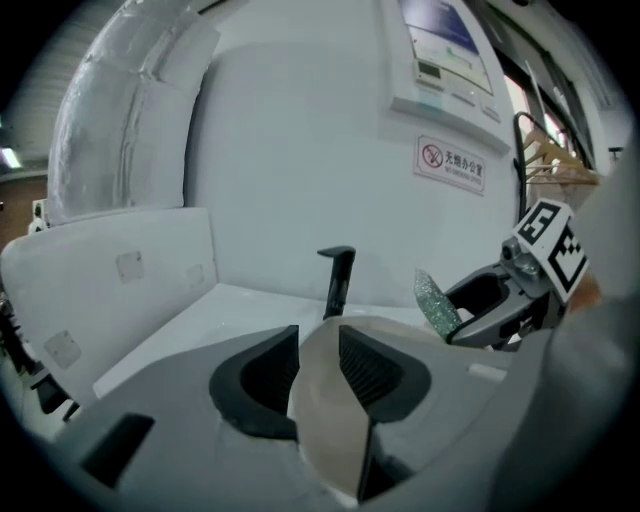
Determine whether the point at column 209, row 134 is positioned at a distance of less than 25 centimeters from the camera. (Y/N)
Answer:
N.
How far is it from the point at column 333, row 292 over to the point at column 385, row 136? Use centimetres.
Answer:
40.1 centimeters.
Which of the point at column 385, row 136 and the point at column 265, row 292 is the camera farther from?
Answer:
The point at column 265, row 292.
